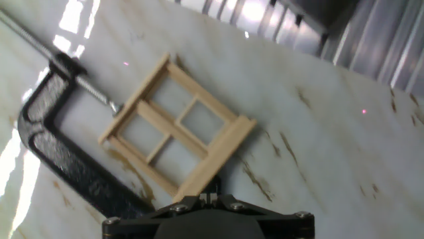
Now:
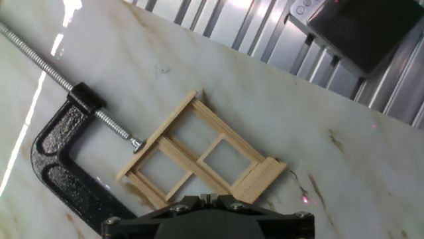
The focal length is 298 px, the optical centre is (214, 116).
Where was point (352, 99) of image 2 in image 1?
[319, 56]
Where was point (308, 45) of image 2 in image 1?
[272, 5]
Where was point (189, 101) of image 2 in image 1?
[163, 64]
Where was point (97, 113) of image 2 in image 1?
[77, 79]
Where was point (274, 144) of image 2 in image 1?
[246, 103]
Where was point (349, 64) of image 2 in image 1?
[313, 21]
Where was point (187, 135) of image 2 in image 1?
[164, 98]
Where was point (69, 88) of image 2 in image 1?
[50, 56]
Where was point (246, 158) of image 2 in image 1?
[219, 117]
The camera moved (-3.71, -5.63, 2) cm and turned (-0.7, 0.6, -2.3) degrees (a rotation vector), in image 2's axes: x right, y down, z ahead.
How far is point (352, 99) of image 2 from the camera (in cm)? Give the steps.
Same point in image 1: (319, 56)
Lens distortion: small
Corrected for the turn = (319, 56) rotated by (0.7, -0.6, 2.3) degrees = (318, 57)
Disparity in y = 57 - 99 = -42 px
Pixels from centre = 57 - 116 = -59 px
Depth = (focal length * move down - pixels from centre * move ahead) / disparity = (298 * (-5.63) - (-59) * 2) / (-42) = (-1677.74 - (-118)) / (-42) = -1559.74 / (-42) = 37.1 cm
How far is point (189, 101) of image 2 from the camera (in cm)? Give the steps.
Same point in image 1: (163, 64)
Lens distortion: small
Corrected for the turn = (163, 64) rotated by (0.7, -0.6, 2.3) degrees = (162, 58)
Disparity in y = 58 - 101 = -43 px
Pixels from centre = 58 - 116 = -58 px
Depth = (focal length * move down - pixels from centre * move ahead) / disparity = (298 * (-5.63) - (-58) * 2) / (-43) = (-1677.74 - (-116)) / (-43) = -1561.74 / (-43) = 36.3 cm
